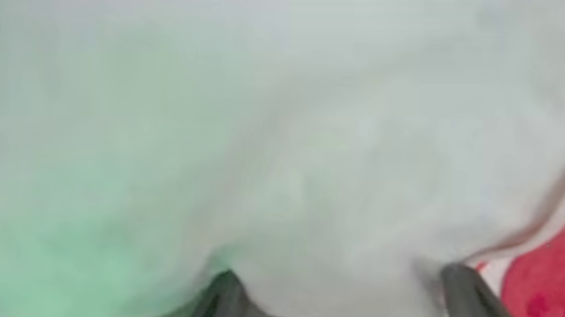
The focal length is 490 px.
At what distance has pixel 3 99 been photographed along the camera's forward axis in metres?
0.083

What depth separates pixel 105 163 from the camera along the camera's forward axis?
84mm

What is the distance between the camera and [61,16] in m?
0.084

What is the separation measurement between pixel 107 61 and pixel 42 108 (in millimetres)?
12

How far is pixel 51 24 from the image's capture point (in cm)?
8.4

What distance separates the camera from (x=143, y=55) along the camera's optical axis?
84 mm

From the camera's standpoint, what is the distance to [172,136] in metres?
0.087

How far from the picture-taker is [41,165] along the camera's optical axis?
0.083m

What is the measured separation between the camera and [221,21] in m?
0.085

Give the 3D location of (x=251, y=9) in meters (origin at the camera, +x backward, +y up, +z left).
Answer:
(-0.086, 0.024, 0.005)

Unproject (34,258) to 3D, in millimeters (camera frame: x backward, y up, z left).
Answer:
(-85, -17, 40)

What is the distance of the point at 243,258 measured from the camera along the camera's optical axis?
0.095 meters

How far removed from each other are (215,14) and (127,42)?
0.048ft

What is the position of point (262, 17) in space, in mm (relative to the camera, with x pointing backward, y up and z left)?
(-86, 23, 3)
